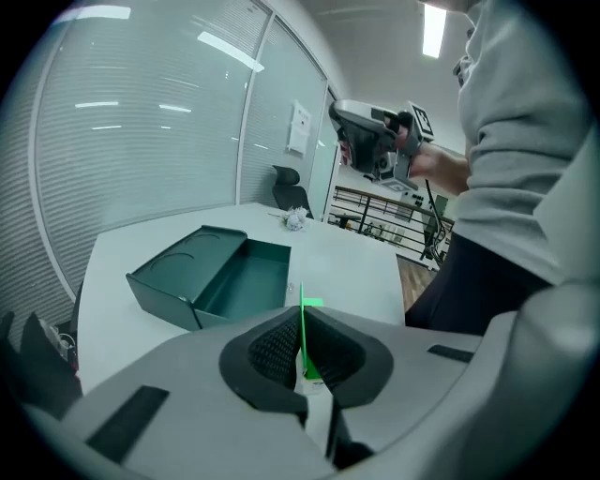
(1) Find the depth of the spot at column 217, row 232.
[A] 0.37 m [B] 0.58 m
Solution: A
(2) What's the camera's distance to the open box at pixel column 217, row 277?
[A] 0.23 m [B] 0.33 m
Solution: A
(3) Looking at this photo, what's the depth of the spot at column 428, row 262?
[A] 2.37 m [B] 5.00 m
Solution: A
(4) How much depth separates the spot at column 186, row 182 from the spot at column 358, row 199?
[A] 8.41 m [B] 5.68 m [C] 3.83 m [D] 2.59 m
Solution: D
